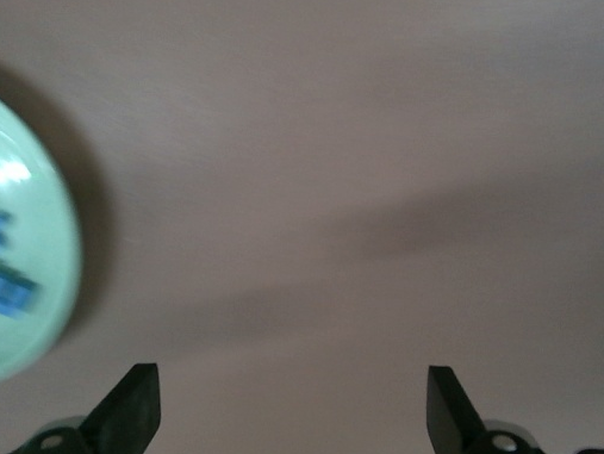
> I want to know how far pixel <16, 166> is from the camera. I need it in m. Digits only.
0.275
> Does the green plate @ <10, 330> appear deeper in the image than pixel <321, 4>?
Yes
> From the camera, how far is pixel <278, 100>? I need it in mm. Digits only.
259
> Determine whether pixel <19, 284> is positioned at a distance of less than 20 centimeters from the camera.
No
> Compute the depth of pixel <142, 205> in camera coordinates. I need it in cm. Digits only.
28.2
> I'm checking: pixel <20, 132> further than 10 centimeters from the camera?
Yes
